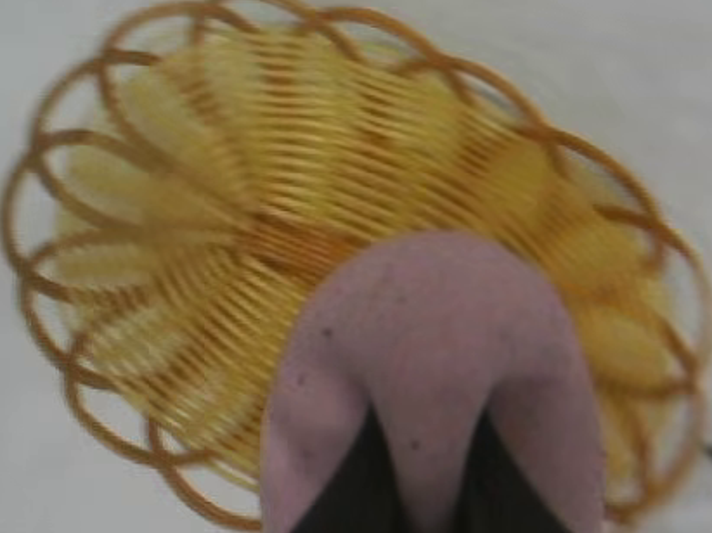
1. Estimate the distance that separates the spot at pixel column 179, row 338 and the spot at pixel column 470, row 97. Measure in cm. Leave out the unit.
10
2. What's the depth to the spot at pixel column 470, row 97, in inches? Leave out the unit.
9
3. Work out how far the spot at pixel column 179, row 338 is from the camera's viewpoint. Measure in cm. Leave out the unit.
24
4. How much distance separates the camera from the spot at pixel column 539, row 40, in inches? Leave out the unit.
9
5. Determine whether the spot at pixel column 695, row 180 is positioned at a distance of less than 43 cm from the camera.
Yes
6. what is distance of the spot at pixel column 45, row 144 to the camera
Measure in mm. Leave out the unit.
263
